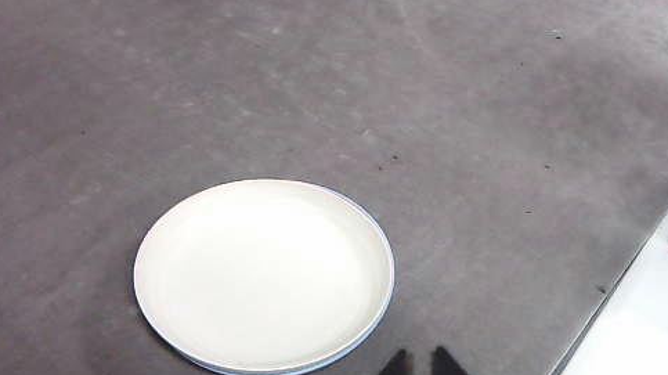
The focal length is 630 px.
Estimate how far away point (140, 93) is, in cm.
67.5
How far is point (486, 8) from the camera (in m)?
0.879
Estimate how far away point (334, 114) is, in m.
0.693
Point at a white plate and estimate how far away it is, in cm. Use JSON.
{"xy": [262, 276], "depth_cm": 54.3}
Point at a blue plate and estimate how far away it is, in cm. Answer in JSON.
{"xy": [381, 309], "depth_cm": 52.6}
